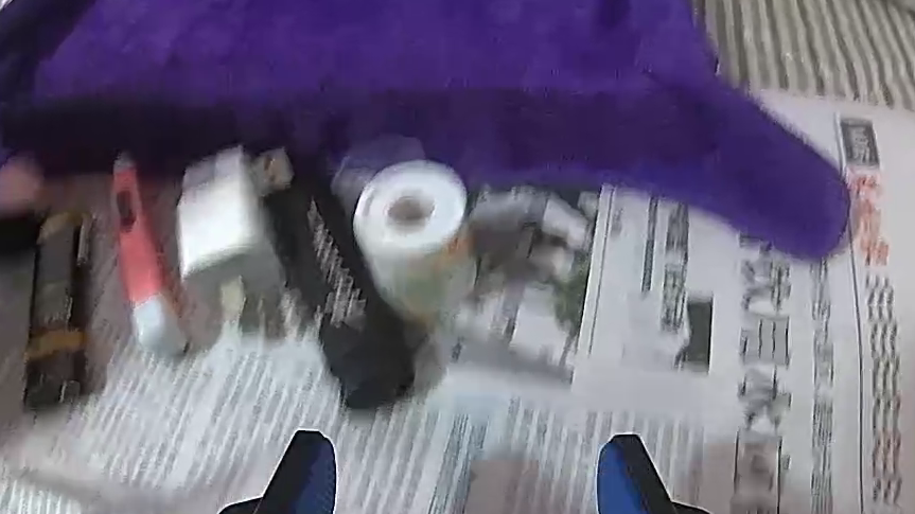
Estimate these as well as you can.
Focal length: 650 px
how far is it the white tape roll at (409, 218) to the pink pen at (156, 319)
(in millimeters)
about 80 millimeters
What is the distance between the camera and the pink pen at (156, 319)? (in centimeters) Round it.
about 17 centimeters
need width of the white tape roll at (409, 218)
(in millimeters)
about 27 millimeters
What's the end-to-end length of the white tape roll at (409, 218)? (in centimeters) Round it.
about 4 centimeters
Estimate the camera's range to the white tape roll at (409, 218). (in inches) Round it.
about 7 inches
